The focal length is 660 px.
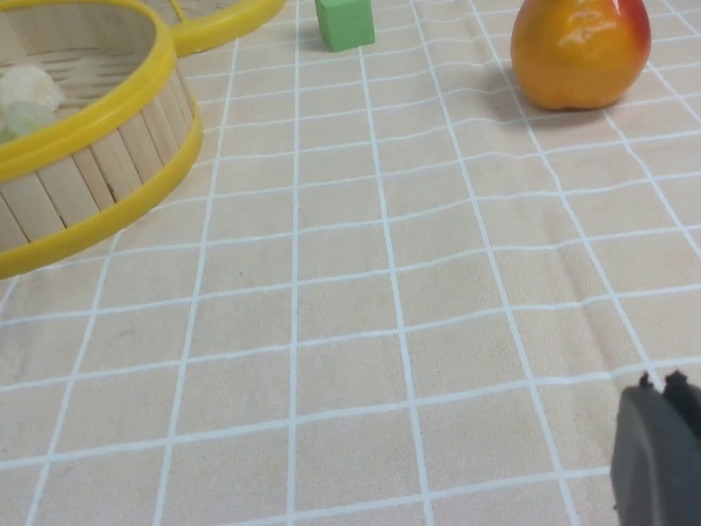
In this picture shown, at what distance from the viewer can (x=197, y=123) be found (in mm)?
427

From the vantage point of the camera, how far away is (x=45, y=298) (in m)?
0.340

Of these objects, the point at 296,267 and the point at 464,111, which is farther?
the point at 464,111

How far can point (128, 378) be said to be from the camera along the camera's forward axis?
293mm

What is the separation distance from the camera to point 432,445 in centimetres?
24.3

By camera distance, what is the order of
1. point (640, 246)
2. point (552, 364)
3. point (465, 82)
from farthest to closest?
1. point (465, 82)
2. point (640, 246)
3. point (552, 364)

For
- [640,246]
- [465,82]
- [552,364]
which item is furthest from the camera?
[465,82]

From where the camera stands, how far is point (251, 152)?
0.417m

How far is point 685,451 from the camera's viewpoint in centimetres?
8.6

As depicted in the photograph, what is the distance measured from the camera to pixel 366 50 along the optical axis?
0.505m

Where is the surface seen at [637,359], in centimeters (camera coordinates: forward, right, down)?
(25.7, 11.4, 3.9)

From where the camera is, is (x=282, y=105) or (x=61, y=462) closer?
(x=61, y=462)

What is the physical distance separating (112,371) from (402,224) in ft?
0.504

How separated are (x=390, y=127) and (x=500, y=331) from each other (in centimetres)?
18.4

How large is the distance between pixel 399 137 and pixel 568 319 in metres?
0.176

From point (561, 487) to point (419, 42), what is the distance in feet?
1.217

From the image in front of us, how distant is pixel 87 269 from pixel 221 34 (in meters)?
0.261

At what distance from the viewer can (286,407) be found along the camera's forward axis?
10.53 inches

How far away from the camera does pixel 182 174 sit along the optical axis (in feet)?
1.323

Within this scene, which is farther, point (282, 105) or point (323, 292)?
point (282, 105)

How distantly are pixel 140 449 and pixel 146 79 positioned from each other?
19.9 cm

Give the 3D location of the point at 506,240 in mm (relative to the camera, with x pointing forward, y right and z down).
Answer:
(321, 77, -11)

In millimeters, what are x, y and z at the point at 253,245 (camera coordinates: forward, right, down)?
(348, -50, -9)
